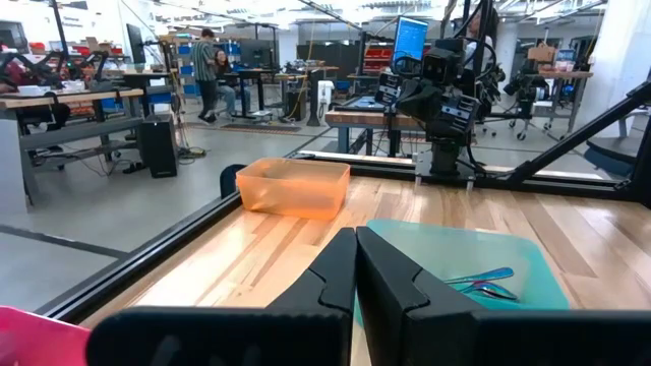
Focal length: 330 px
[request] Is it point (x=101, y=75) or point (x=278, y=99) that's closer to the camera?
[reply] Point (x=101, y=75) is nearer the lens.
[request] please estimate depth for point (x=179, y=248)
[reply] Depth: 0.46 metres.
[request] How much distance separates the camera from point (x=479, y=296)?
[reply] About 0.35 metres.
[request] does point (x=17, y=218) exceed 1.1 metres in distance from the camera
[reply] Yes
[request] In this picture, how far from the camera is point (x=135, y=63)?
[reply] Close to 4.18 metres.
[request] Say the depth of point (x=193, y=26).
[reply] 5.19 metres.
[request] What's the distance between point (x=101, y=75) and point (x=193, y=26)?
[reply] Around 1.97 metres.
